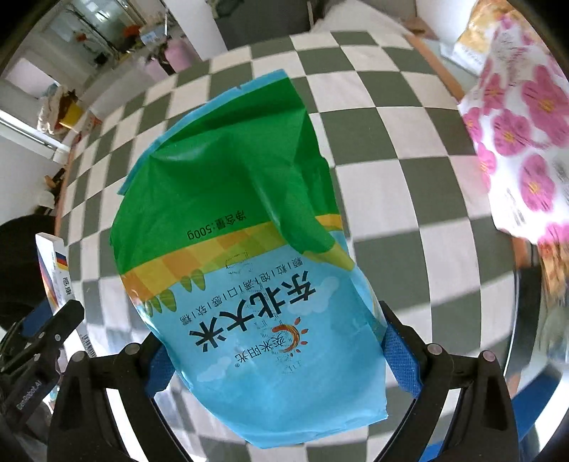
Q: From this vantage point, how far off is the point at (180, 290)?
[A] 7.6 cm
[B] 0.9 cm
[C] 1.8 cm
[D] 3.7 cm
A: A
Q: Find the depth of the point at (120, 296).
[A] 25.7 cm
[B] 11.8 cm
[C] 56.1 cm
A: A
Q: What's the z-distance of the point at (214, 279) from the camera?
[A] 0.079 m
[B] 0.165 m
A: A
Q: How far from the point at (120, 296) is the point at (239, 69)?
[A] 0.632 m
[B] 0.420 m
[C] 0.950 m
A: B
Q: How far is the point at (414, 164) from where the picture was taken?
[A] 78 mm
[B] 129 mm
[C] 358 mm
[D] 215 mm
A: D
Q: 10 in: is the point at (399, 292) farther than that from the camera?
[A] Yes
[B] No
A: B
